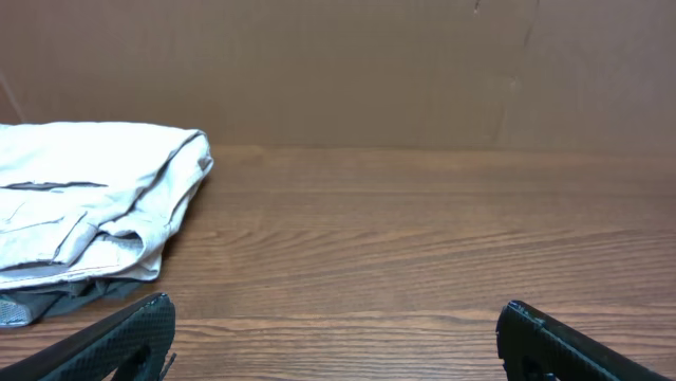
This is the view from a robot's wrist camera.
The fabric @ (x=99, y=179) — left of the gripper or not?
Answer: Yes.
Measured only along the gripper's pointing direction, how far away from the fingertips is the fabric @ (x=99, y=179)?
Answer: About 25.0cm.
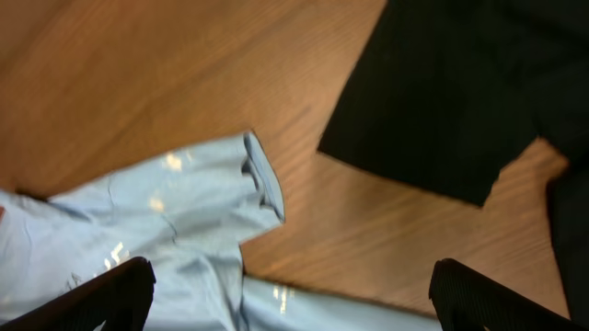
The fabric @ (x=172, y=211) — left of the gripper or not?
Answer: Yes.
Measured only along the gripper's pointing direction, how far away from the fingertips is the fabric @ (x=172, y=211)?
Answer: About 20.4cm.
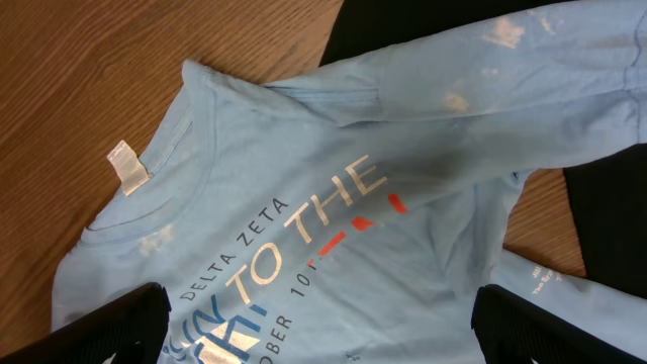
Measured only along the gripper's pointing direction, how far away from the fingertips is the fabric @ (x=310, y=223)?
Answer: About 17.3cm.
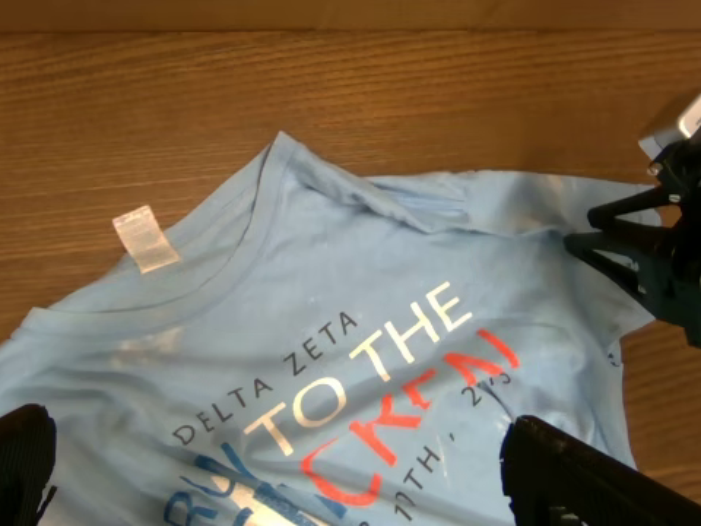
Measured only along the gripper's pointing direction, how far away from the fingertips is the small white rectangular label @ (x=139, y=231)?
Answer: About 23.0cm.
